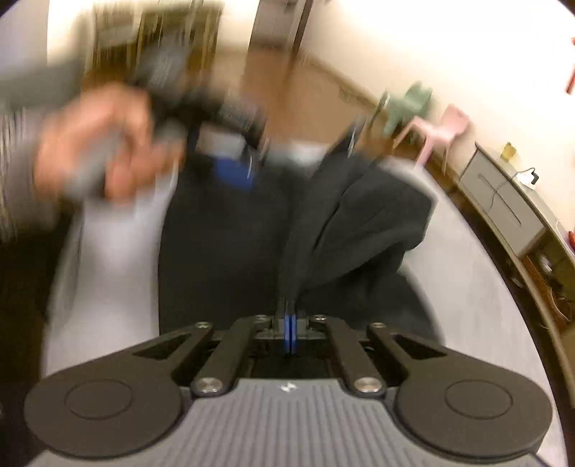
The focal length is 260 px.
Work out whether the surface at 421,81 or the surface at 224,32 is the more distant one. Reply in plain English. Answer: I think the surface at 224,32.
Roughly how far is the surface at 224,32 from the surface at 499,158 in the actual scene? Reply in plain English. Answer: Straight line: 3.9 m.
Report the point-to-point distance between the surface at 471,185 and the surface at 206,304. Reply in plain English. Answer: Around 1.6 m, point to point.
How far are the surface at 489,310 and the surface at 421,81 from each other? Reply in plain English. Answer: Around 2.4 m, point to point.
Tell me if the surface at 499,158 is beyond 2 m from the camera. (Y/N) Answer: N
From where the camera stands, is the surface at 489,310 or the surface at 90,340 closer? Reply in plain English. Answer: That's the surface at 90,340.
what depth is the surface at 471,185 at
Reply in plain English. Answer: I'd say 1.3 m.
